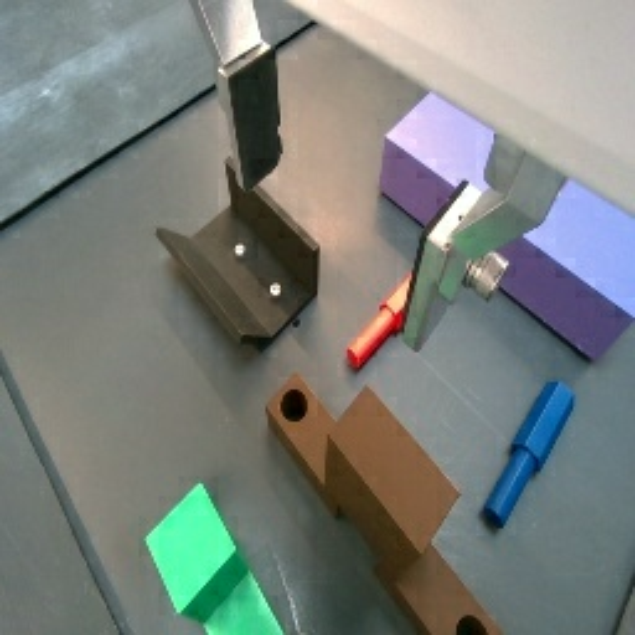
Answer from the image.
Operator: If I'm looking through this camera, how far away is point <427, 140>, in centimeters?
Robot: About 36.5 centimeters
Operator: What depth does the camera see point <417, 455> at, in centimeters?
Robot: About 18.9 centimeters
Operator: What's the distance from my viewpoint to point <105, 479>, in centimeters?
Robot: About 28.5 centimeters
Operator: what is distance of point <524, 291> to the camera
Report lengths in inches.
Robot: About 13.3 inches
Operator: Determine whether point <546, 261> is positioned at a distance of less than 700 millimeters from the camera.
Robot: Yes
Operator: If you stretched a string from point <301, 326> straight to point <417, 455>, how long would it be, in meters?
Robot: About 0.170 meters
